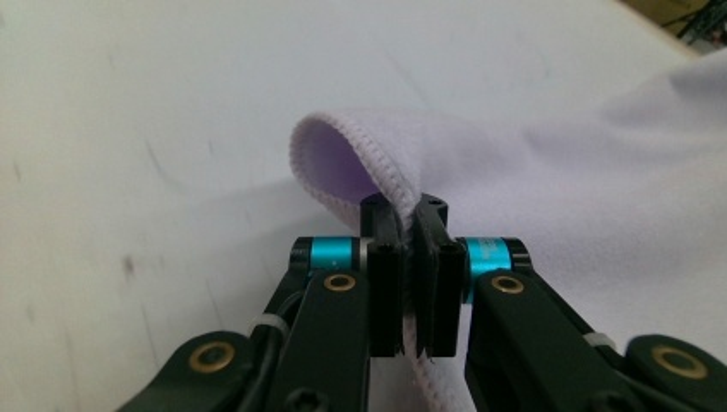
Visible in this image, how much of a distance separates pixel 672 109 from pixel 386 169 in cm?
26.4

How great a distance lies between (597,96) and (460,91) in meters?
0.120

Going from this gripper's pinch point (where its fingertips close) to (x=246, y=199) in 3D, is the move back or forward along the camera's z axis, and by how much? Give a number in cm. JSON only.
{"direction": "forward", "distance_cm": 3.5}

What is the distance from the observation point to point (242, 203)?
0.479 ft

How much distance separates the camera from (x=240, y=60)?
0.650 feet

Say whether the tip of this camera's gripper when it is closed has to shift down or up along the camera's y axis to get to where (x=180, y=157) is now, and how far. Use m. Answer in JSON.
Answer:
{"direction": "up", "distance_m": 0.026}

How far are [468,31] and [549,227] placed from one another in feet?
0.607

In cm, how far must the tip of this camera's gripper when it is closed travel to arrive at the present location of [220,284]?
6.3

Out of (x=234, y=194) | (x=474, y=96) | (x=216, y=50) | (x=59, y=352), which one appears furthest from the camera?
(x=474, y=96)

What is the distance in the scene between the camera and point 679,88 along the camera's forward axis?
0.259 meters

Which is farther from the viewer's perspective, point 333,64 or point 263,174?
point 333,64

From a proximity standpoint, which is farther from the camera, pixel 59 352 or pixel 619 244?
pixel 619 244

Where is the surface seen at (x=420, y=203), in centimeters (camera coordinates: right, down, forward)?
(1.6, 0.0, 10.0)

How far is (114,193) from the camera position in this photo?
13.6 cm

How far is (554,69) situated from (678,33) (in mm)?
2712

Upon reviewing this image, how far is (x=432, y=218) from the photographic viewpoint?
0.298 feet

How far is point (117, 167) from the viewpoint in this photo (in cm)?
14.2

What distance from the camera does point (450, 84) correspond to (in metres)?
0.232

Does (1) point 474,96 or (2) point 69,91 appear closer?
(2) point 69,91

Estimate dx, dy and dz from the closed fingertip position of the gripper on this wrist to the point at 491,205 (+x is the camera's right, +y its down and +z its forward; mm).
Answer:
(49, -6, 59)

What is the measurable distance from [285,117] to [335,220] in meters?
0.065

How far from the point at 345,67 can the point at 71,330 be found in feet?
0.580

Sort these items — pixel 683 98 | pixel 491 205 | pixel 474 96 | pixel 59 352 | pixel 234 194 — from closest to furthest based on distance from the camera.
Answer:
pixel 59 352
pixel 234 194
pixel 491 205
pixel 474 96
pixel 683 98

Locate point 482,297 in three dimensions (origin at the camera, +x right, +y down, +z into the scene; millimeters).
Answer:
(22, 17, 69)

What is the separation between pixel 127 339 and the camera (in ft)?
0.358

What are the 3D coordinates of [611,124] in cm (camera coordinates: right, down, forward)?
(15.8, -5.1, 23.4)

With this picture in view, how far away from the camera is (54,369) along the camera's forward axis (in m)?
0.100
